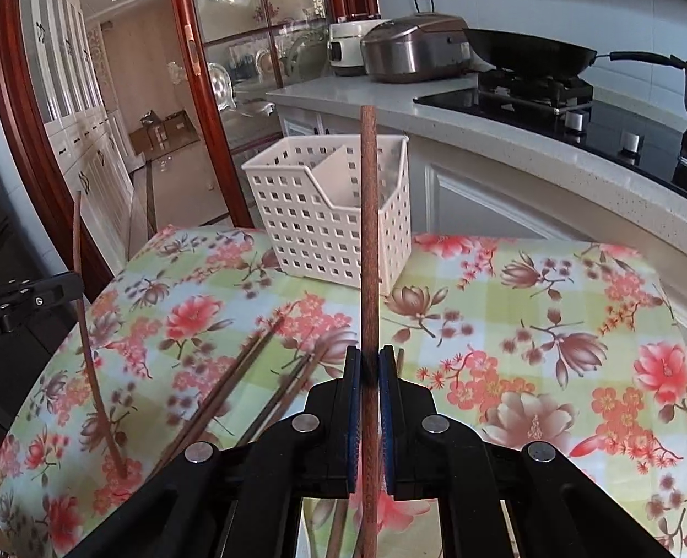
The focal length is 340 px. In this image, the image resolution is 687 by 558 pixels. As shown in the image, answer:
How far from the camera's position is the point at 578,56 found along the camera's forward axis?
418 millimetres

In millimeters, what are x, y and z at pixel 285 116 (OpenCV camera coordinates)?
(-222, -598, 1142)

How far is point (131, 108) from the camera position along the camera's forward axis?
4.165 meters

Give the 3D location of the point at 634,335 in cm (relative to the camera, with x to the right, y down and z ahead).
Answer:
(29.1, 5.9, 24.4)

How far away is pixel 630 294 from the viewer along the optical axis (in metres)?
0.282

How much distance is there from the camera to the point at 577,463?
182 mm

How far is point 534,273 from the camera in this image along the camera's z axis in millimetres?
339

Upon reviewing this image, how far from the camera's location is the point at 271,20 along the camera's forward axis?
3.678 ft

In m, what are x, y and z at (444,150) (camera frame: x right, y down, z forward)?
(0.181, -0.233, 0.563)

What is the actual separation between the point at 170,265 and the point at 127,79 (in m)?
5.620

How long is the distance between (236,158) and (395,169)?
4.113 feet

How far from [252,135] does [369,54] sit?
0.715 metres

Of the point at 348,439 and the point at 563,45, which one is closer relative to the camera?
the point at 348,439

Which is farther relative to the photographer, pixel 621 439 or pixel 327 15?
pixel 327 15

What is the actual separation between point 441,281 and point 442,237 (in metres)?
0.082

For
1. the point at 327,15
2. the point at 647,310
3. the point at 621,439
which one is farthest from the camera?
the point at 327,15

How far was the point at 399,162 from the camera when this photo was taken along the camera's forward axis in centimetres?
30.4

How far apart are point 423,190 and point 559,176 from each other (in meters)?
0.345

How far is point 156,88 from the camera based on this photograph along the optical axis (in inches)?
170.64

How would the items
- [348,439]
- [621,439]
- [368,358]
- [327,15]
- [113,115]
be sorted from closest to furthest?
[348,439] → [368,358] → [621,439] → [327,15] → [113,115]

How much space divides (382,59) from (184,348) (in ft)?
2.958

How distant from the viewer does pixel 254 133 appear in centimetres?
137.1

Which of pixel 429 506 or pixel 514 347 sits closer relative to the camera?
pixel 429 506
